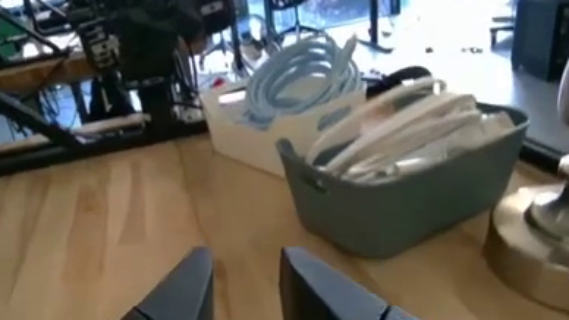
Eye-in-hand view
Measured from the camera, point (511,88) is 342.2 centimeters away.
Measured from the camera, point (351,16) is 466.6 centimeters away.
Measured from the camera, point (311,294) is 8.9 centimeters away.
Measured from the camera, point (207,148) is 68.5 centimeters away.
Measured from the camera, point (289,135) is 53.6 centimeters away.
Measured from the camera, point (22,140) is 78.2 centimeters away.
